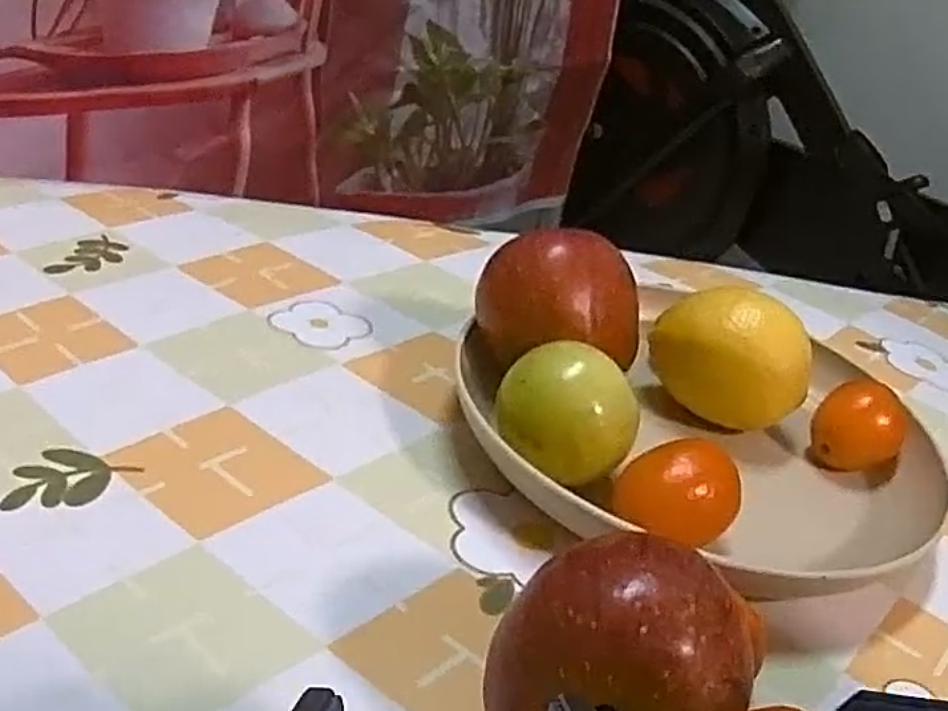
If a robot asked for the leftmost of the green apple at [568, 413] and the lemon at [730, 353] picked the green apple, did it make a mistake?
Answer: No
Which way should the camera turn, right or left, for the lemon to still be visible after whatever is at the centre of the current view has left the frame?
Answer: Right
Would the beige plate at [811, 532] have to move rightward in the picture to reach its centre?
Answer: No
